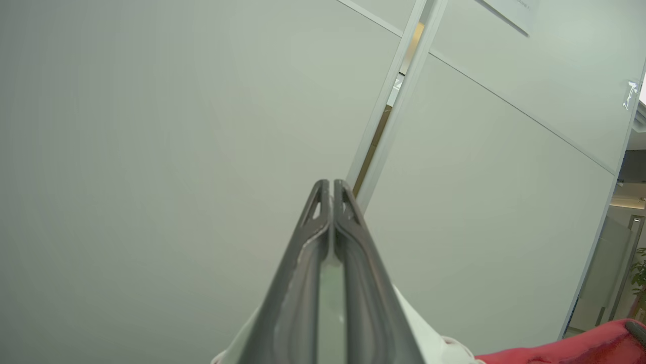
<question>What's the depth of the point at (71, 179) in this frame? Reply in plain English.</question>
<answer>That's 558 mm.</answer>
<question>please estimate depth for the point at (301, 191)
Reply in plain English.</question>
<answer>Roughly 664 mm.</answer>
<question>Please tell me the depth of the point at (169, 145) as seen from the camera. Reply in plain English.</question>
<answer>Somewhere near 598 mm.</answer>
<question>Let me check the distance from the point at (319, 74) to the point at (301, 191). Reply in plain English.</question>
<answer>It comes to 318 mm.</answer>
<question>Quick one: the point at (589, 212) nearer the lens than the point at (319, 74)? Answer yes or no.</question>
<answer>no</answer>
